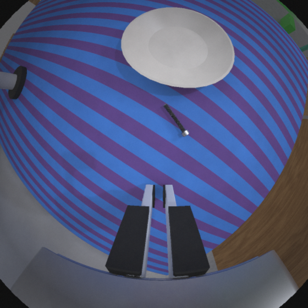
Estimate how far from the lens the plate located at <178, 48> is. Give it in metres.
about 0.117m
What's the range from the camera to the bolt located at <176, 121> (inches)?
about 5.4in
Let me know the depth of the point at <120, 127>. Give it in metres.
about 0.151m
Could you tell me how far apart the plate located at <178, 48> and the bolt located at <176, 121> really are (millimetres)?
about 103mm
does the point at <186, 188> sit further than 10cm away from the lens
yes
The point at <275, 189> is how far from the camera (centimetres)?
about 31.8cm
